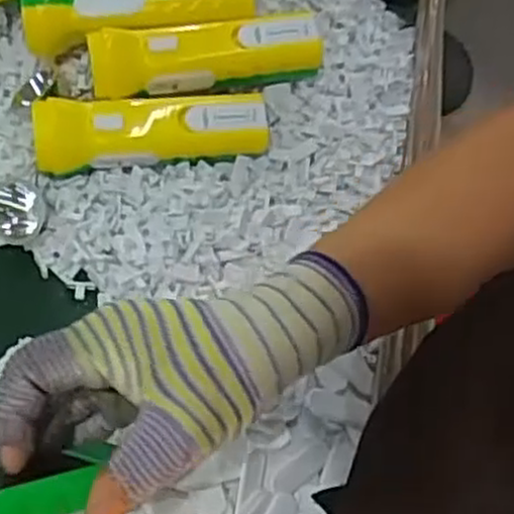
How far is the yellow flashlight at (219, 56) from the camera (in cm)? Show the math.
Opposite edges: (89, 68), (323, 46)
Real size ≈ 16.5 cm
Size in the image = √((323 - 89)² + (68 - 46)²) = 235 px
Focal length ≈ 760 px
Depth = focal length · real size / size in the image = 760 · 16.5 / 235 = 53.4 cm
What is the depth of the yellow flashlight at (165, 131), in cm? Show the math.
Opposite edges: (33, 137), (269, 134)
Real size ≈ 16.6 cm
Size in the image = √((269 - 33)² + (137 - 134)²) = 236 px
Depth = focal length · real size / size in the image = 760 · 16.6 / 236 = 53.5 cm
